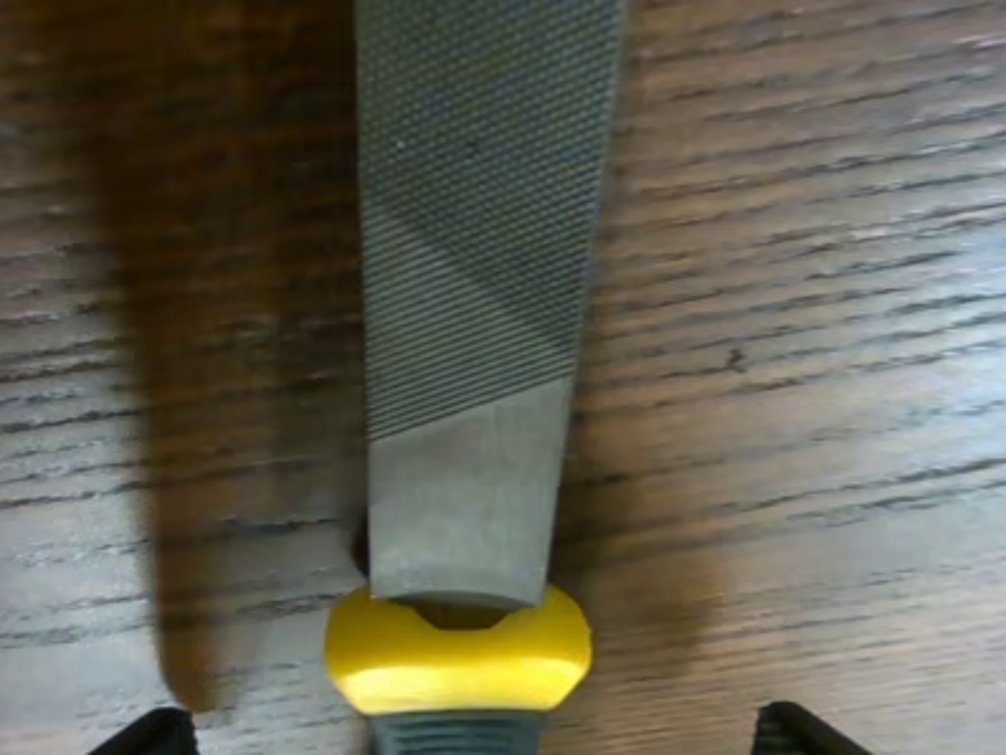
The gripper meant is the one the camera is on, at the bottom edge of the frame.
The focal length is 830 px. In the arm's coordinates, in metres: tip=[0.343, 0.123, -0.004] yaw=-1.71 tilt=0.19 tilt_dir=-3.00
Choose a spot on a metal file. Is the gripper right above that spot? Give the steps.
Metal file: pixel (464, 330)
Going straight down, the gripper lands at: (473, 748)
Offset right in the image: about -0.001 m
Offset up in the image: about 0.055 m
Image right, in the arm's axes = (cos(yaw), sin(yaw)) = (cos(-1.71), sin(-1.71)) = (-0.139, -0.990)
Image up, in the arm's axes = (-sin(yaw), cos(yaw)) = (0.990, -0.139)
Move = offset right * image right + offset up * image up = -0.001 * (-0.139, -0.990) + 0.055 * (0.990, -0.139) = (0.055, -0.007) m
New position = tip + move = (0.343, 0.123) + (0.055, -0.007) = (0.398, 0.116) m
Distance to move = sqrt(0.055^2 + (-0.007)^2) = 0.055 m
Lined up (within 0.02 m)? 0.055 >= 0.02, so no
